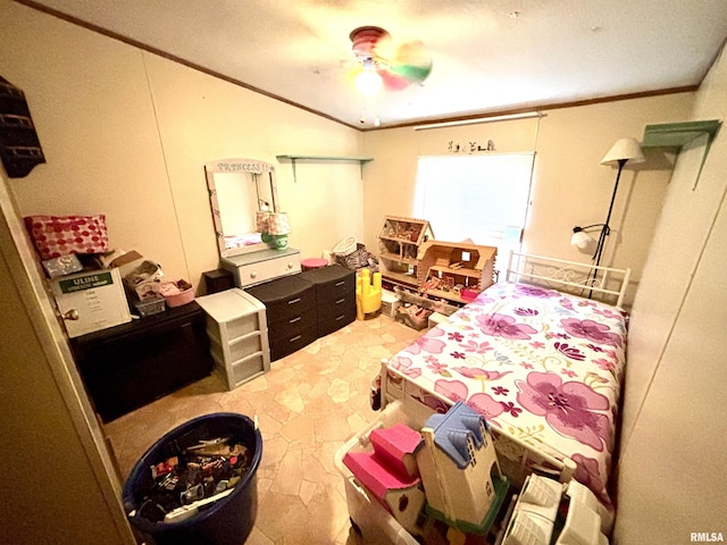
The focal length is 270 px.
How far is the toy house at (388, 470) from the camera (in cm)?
100.4
